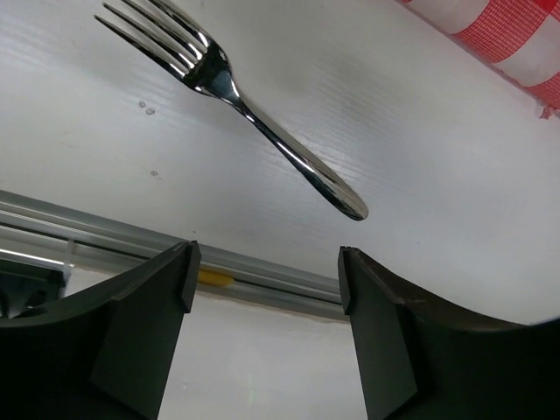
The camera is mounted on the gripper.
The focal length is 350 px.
the point at <243, 72> depth estimate ... 0.174 meters
far object the point at <326, 255> vs the point at <261, 190> ... the point at <326, 255>
the dinner table @ <421, 131> to the point at <131, 181> dist ... 0.178 meters
range to the dinner table @ <421, 131> ... 0.209 meters
